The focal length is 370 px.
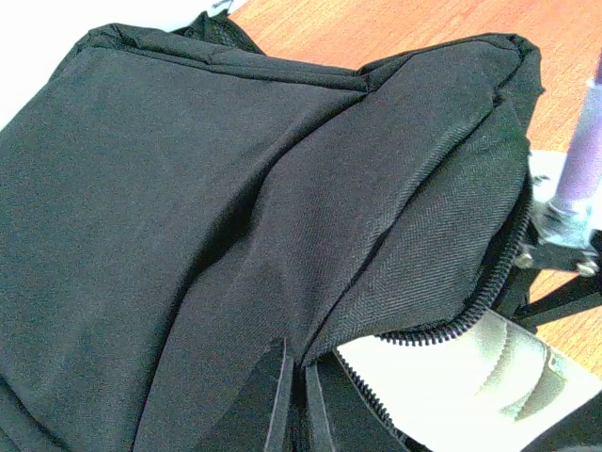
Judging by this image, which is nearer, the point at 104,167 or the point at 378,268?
the point at 378,268

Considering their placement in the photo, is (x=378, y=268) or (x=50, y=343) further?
(x=50, y=343)

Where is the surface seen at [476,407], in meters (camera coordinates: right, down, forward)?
(0.089, 0.090, 0.182)

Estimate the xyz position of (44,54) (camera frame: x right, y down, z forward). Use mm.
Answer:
(-227, -156, 327)

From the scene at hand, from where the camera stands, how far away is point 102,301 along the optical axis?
0.264 metres

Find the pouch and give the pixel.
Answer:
(470,363)

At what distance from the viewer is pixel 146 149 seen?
1.001 ft

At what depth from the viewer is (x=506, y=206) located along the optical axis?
4.33 inches

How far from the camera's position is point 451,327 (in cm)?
10.5

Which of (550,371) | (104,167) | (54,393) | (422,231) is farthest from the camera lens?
(104,167)

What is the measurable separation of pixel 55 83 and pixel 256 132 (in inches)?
8.52

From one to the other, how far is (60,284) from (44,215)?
6.4 centimetres

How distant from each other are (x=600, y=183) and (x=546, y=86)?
313mm

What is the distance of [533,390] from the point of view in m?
0.181

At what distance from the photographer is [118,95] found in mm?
327

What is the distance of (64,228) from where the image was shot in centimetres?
29.4

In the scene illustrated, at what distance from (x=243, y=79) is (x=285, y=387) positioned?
0.288 meters

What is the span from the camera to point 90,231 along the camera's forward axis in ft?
0.948
